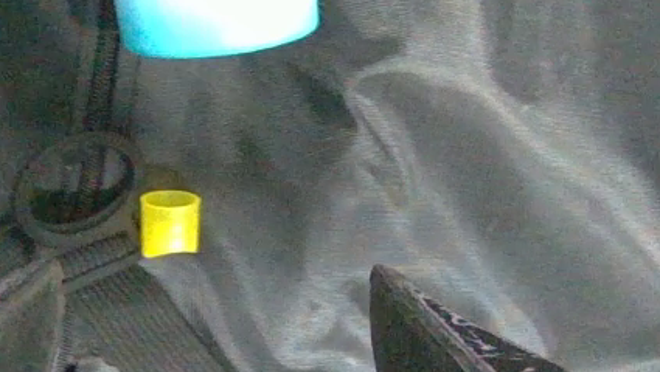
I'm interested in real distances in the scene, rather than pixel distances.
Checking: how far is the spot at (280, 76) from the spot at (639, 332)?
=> 13.5 centimeters
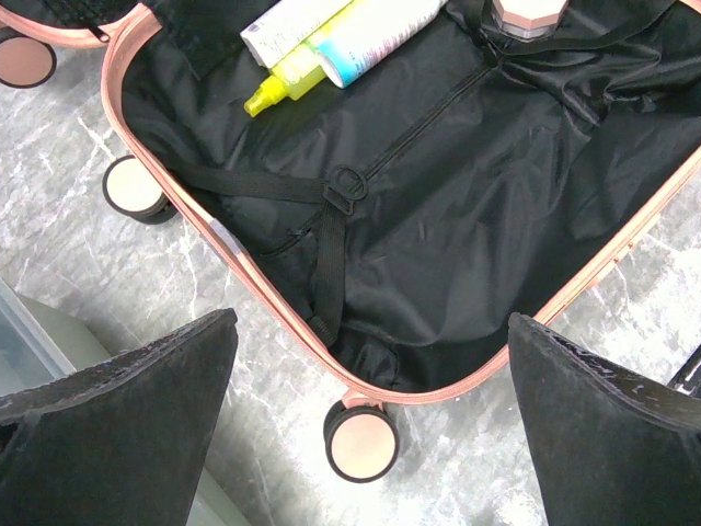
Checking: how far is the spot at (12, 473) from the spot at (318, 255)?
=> 35.3 centimeters
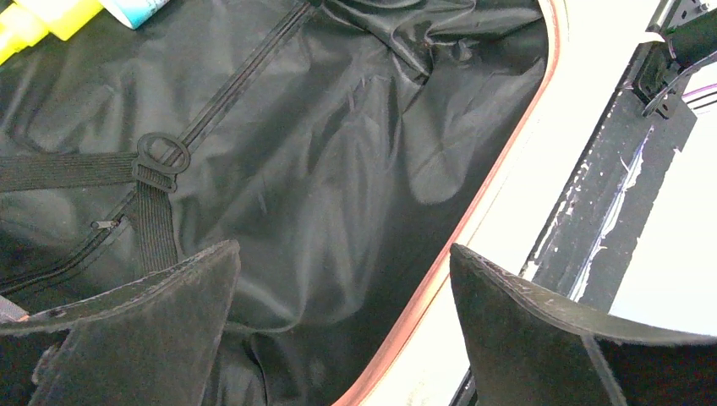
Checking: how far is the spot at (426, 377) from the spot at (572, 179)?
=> 28.0 centimeters
